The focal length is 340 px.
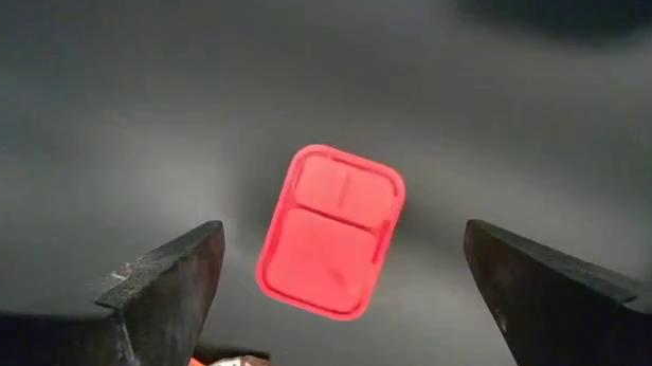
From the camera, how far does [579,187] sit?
22.6 centimetres

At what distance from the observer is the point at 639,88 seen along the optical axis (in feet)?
0.733

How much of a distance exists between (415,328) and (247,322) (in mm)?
112

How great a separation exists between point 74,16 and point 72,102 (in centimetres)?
5.8

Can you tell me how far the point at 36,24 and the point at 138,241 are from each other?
162 mm

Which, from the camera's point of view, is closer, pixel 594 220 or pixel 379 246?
pixel 379 246

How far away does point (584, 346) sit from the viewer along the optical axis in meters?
0.070

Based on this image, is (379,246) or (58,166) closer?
(379,246)

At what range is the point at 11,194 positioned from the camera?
0.751 feet

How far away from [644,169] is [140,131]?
13.05 inches

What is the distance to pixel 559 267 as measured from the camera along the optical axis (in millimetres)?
78

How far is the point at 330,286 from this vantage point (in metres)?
0.149

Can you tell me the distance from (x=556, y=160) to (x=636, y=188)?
0.054m

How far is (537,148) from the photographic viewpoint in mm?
226

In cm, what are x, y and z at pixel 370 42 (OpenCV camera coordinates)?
(3.0, -9.3, 22.7)

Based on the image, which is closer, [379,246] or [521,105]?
[379,246]

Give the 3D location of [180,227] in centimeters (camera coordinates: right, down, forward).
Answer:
(-9.8, 3.0, 23.0)

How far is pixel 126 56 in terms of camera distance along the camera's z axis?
0.745 ft

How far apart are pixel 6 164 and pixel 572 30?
38.7 cm

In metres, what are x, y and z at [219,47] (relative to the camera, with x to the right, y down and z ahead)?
(-0.071, -0.091, 0.227)

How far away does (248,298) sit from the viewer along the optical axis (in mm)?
231
